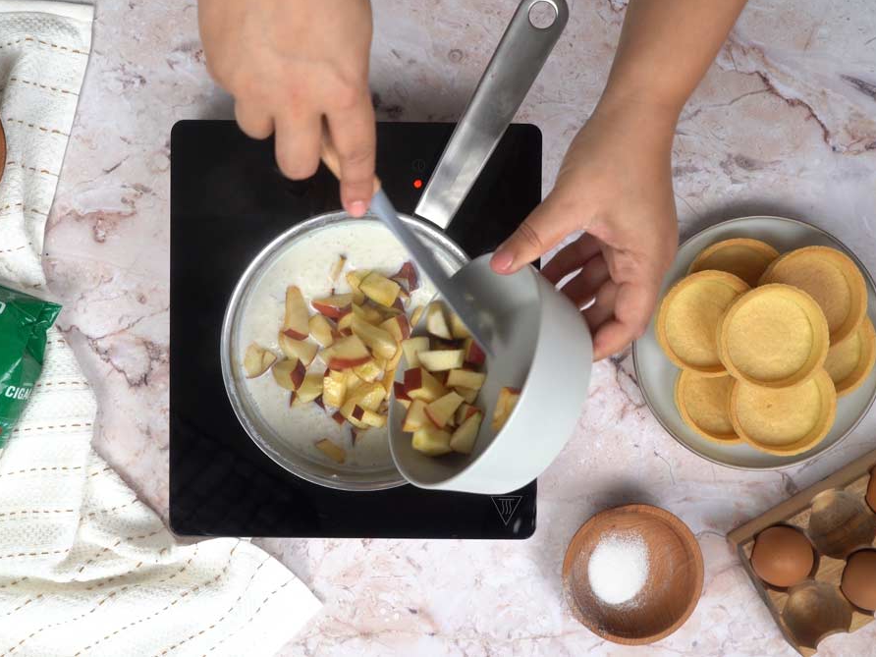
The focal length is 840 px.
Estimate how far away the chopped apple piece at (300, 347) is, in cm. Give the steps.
Opposite edges: (277, 337), (316, 356)
Real size ≈ 4.9 cm
Size in pixels = √((316 - 277)² + (356 - 337)²) = 43 px
Depth = focal length × real size / size in pixels = 840 × 4.9 / 43 = 95.7 cm
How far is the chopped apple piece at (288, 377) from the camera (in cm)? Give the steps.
Opposite edges: (272, 366), (303, 380)
Real size ≈ 3.9 cm
Size in pixels = √((303 - 272)² + (380 - 366)²) = 34 px
Depth = focal length × real size / size in pixels = 840 × 3.9 / 34 = 96.4 cm
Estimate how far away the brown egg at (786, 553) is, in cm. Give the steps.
Opposite edges: (749, 557), (815, 557)
Real size ≈ 8.0 cm
Size in pixels = 815 - 749 = 66 px
Depth = focal length × real size / size in pixels = 840 × 8.0 / 66 = 101.8 cm
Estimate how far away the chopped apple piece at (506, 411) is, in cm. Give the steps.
Opposite edges: (510, 388), (498, 430)
Real size ≈ 3.8 cm
Size in pixels = √((510 - 498)² + (430 - 388)²) = 44 px
Depth = focal length × real size / size in pixels = 840 × 3.8 / 44 = 72.5 cm
